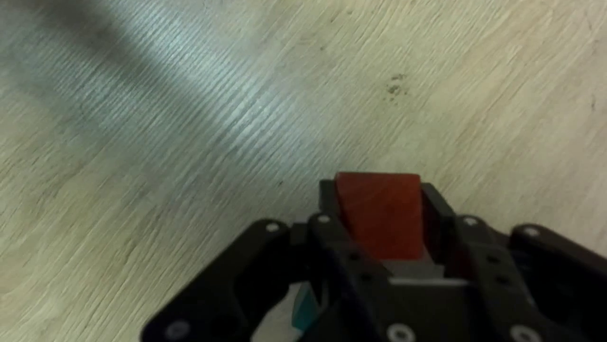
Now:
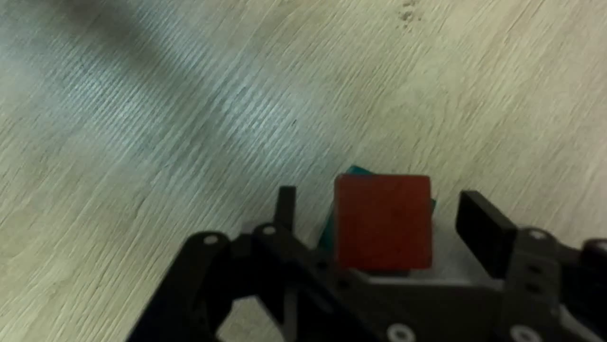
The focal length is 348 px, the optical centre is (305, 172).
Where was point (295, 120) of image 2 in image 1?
[281, 181]
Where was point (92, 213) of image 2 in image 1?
[85, 256]
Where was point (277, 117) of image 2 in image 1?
[265, 176]
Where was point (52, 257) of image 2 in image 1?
[44, 295]
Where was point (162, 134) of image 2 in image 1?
[155, 185]
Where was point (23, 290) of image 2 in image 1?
[15, 325]
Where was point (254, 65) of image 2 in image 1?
[247, 125]
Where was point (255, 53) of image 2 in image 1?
[249, 114]
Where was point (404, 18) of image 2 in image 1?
[390, 91]
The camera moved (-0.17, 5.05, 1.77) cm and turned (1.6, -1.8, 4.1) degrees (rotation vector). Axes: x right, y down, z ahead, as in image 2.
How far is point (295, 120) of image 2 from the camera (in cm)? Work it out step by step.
Same point in image 1: (281, 181)
Lens distortion: small
Without the rotation = (281, 181) rotated by (-1.6, 1.8, -4.1) degrees = (293, 192)
Parallax in y = 192 − 120 = 72 px
Pixels from centre = 192 − 172 = 20 px
Depth = (focal length × move down − pixels from centre × move ahead) / parallax = (348 × 5.05 − 20 × 1.77) / 72 = (1757.4 − 35.4) / 72 = 1722 / 72 = 23.9 cm
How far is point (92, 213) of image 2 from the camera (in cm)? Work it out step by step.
Same point in image 1: (85, 256)
Lens distortion: small
Without the rotation = (85, 256) rotated by (-1.6, 1.8, -4.1) degrees = (105, 280)
Parallax in y = 280 − 213 = 67 px
Pixels from centre = 280 − 172 = 108 px
Depth = (focal length × move down − pixels from centre × move ahead) / parallax = (348 × 5.05 − 108 × 1.77) / 67 = (1757.4 − 191.16) / 67 = 1566.24 / 67 = 23.4 cm
